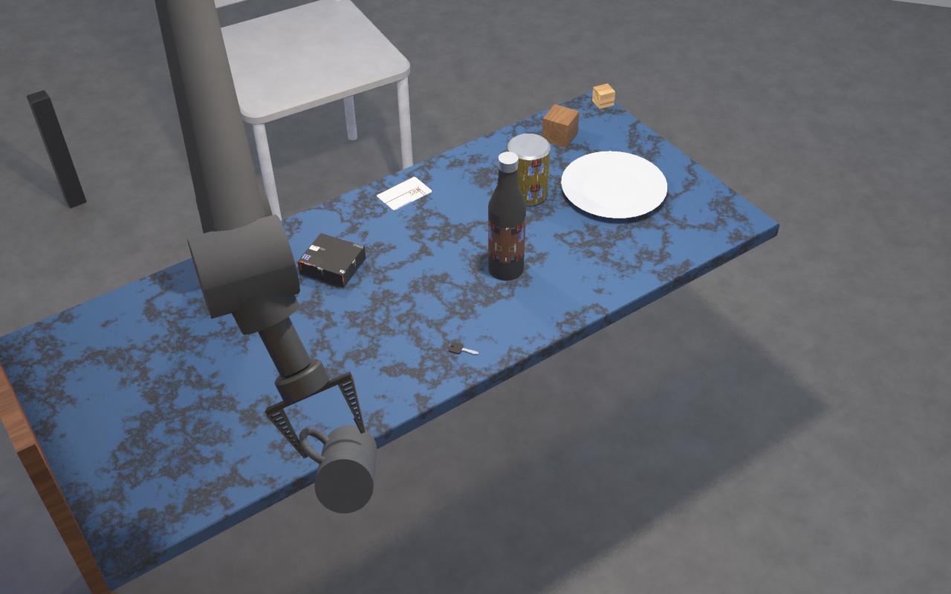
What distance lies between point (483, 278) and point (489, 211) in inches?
5.27

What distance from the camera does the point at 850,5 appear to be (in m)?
3.640

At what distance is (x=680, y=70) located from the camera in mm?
3357

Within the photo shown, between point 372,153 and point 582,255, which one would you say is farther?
point 372,153

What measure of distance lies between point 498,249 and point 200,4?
0.601 meters

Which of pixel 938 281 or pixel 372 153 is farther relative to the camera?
pixel 372 153

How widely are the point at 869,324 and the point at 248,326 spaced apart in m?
1.852

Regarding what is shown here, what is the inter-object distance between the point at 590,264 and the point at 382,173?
1368 mm

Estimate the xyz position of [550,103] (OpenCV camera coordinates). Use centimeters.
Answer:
(23.5, -60.3, 323.2)

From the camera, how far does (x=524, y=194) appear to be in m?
1.825

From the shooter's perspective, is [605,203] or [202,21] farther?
[605,203]

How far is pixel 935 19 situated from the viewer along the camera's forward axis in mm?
3570

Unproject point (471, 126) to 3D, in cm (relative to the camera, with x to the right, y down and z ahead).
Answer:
(-1.2, -51.7, 315.0)

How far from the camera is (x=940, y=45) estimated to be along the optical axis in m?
3.454

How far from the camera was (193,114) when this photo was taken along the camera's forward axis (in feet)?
4.070

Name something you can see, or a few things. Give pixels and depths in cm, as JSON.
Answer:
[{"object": "box", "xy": [331, 260], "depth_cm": 170.9}, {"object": "cube", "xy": [603, 96], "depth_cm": 203.7}]

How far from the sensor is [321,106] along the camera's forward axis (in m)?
3.228

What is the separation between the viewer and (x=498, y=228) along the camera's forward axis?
1.637 m
